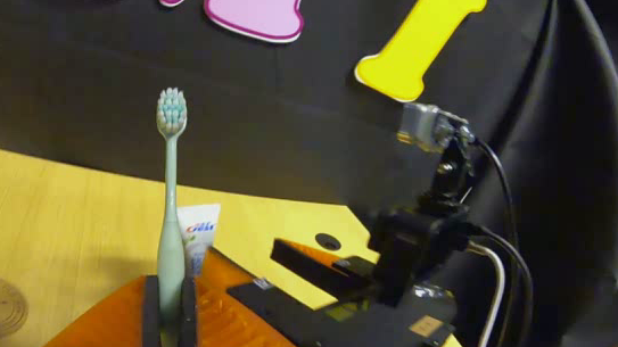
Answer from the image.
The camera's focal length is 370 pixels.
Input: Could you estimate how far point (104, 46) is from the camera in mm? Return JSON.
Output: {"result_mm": 385}
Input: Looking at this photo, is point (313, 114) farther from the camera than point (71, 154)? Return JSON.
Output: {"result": true}
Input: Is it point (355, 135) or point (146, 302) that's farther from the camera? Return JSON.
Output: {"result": "point (355, 135)"}
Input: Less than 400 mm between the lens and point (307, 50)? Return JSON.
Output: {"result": false}
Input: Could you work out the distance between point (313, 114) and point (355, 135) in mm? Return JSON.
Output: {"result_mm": 114}
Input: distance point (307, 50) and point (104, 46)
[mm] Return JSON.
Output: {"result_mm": 295}
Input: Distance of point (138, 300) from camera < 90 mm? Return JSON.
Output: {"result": false}
